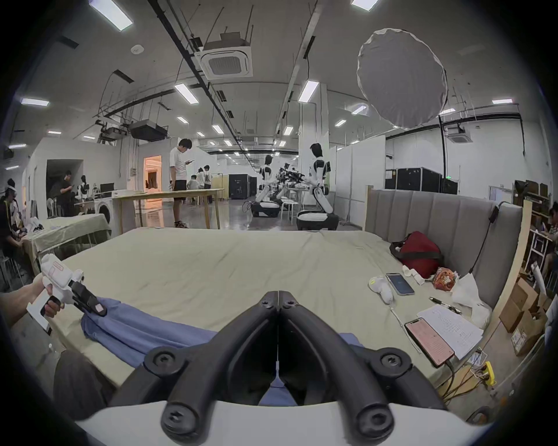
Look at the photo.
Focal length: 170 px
Q1. How far away from the viewer does point x=237, y=301 sit? I need it in meters.
A1. About 0.42 m from the camera.

Q2. Is it point x=281, y=237 or point x=271, y=88 that's closer to the camera?
A2. Point x=281, y=237 sits closer.

Q3. Distance from camera: which is greater, point x=276, y=136 or point x=297, y=122?
A3. That would be point x=276, y=136.

Q4. What's the length of the vector from point x=276, y=136 to point x=169, y=316? I need it in meters.
A4. I get 8.55 m.

Q5. Is point x=236, y=118 or point x=169, y=316 the nearer one?
A5. point x=169, y=316

